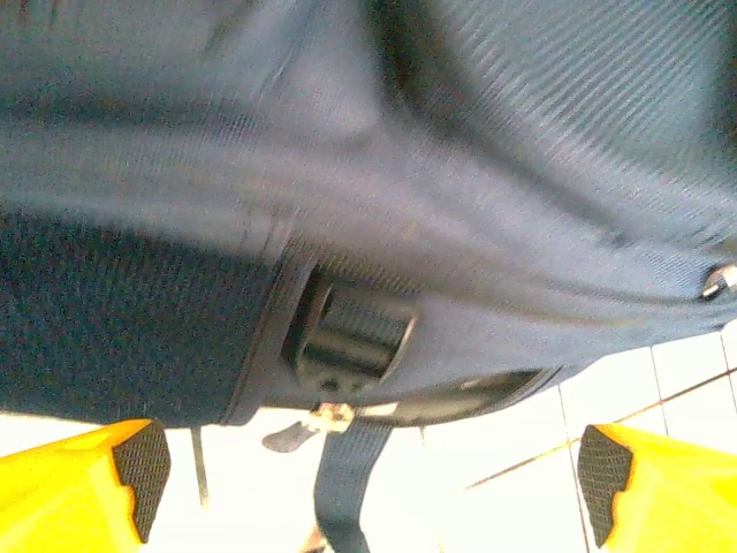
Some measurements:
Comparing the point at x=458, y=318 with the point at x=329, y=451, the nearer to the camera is the point at x=458, y=318.
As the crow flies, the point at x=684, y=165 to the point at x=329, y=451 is 158mm.
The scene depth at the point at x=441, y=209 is 103mm.
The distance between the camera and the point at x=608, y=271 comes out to 123mm.
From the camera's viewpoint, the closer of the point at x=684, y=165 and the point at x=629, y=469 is the point at x=629, y=469.
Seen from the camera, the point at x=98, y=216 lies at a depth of 86mm.
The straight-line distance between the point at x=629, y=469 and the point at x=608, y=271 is 61mm.
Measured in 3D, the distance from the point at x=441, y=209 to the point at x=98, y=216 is 70mm.
